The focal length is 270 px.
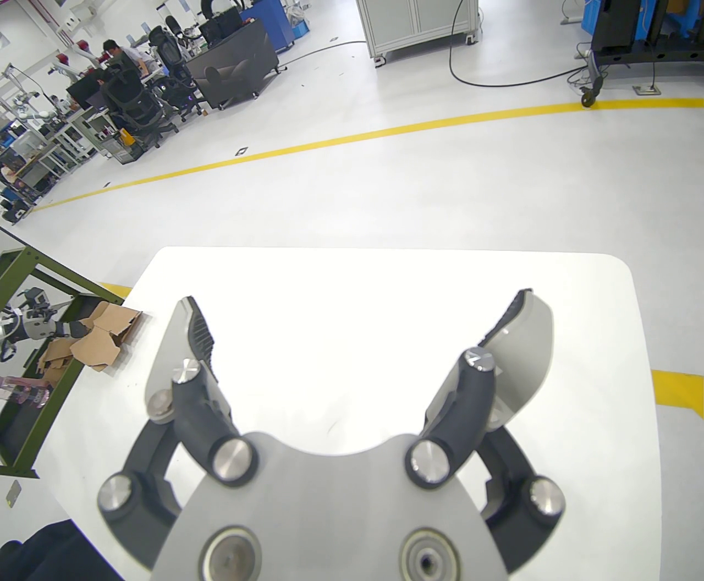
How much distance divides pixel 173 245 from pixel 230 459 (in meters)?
2.194

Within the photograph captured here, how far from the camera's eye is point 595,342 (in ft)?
0.935

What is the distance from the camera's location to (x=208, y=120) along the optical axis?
3364 millimetres

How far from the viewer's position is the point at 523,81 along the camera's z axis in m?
1.614

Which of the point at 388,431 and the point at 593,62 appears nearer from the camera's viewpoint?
the point at 388,431

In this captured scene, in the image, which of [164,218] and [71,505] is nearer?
[71,505]

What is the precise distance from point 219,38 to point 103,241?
8.482 feet

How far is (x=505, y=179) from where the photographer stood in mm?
1219

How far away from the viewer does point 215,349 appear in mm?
485

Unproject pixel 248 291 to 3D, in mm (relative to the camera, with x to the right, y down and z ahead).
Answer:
(-190, 25, 536)

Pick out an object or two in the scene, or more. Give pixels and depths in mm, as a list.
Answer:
- carton [102,338]: 565 mm

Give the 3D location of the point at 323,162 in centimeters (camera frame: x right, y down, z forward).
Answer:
(-12.3, -83.2, 185.5)

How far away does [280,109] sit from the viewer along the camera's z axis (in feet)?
8.902

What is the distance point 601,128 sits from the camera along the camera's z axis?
117.6 centimetres

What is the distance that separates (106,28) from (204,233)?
15.862 feet

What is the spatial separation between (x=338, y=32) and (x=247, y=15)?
127.2 cm

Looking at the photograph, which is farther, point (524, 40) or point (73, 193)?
point (73, 193)

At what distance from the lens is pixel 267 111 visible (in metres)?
2.803
